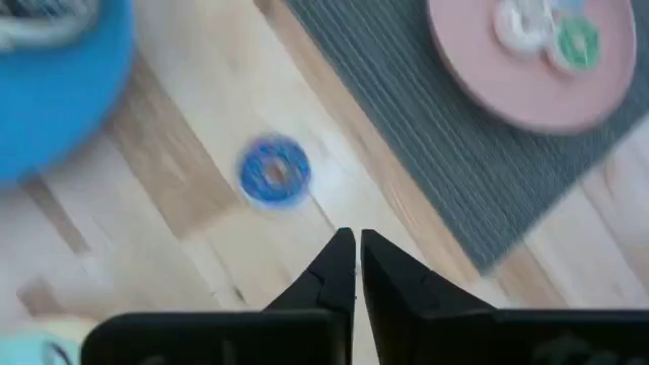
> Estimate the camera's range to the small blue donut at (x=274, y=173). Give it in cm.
About 21.8 cm
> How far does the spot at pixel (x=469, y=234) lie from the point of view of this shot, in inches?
About 10.1 in
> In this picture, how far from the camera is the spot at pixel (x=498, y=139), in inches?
About 10.8 in
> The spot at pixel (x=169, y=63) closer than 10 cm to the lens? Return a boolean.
False
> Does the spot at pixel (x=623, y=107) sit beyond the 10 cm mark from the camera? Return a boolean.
True
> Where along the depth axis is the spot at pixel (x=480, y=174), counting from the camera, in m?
About 0.266 m
